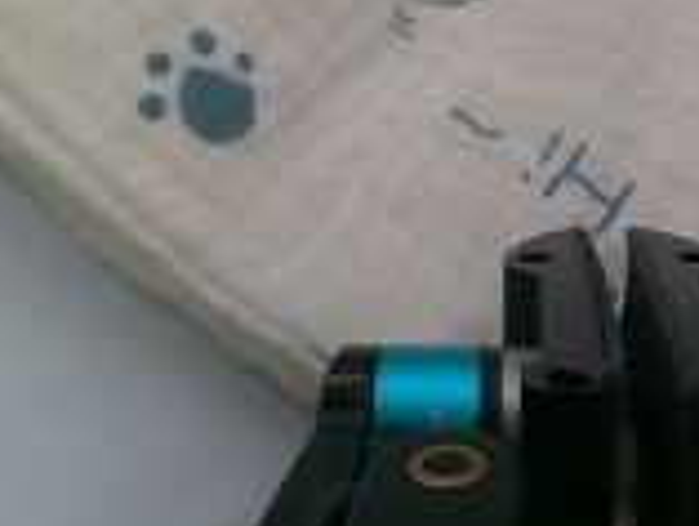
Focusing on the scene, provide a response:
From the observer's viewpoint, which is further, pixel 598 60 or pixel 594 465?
pixel 598 60

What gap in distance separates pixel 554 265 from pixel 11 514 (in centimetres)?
6.7

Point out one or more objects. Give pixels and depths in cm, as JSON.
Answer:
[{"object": "cloth", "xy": [460, 20], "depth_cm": 13.4}]

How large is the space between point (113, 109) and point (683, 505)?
0.07m

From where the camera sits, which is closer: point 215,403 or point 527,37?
point 215,403

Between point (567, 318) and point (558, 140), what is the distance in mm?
42

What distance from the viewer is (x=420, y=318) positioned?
0.335 ft

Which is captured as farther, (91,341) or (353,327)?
(91,341)

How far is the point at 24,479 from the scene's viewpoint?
0.12m

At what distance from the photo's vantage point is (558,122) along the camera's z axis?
0.400 feet

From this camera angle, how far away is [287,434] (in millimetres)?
105

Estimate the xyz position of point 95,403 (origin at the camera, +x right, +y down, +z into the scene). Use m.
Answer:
(-0.029, 0.017, 0.121)

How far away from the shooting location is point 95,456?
0.12 metres

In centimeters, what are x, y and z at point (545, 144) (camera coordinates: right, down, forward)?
(2.5, -1.5, 12.0)

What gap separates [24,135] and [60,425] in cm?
3.6

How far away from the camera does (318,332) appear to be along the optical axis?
0.10 metres

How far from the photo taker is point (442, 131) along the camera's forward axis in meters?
0.12

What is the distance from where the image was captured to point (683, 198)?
114 mm
